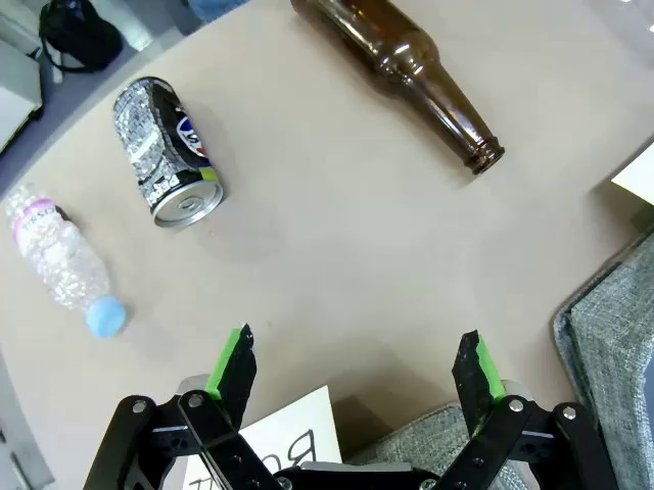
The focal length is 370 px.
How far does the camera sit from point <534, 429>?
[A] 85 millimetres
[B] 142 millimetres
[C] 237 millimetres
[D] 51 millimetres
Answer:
A
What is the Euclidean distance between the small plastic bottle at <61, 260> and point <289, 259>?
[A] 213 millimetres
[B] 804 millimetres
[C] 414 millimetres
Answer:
A
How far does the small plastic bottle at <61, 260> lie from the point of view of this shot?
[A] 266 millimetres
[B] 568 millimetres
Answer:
A
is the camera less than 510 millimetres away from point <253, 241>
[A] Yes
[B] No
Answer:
A
